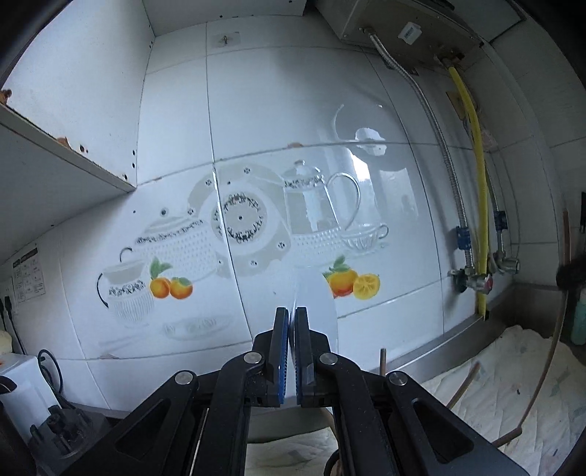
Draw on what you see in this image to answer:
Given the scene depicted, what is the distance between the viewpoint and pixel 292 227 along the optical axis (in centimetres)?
30.0

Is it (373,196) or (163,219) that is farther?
(373,196)

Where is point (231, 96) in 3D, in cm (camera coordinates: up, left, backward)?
(25.3, 9.9, -28.6)

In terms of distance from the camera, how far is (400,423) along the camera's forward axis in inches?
1.72

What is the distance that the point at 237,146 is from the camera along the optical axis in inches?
11.36

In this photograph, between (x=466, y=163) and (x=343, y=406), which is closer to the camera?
(x=343, y=406)

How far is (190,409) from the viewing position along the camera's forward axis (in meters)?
0.051

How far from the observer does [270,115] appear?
0.971 ft

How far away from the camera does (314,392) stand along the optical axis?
6.3 centimetres

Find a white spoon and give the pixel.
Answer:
(315, 303)

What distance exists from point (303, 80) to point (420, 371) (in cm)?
54.2

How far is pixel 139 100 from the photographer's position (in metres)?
0.253

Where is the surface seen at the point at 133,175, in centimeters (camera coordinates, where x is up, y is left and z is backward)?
(11.6, 23.3, -25.3)

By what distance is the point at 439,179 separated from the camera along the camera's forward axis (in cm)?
34.5

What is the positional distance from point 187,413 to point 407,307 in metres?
0.360

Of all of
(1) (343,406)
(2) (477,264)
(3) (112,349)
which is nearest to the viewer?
(1) (343,406)

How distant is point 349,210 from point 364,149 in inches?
4.34

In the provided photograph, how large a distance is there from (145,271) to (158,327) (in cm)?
8.1
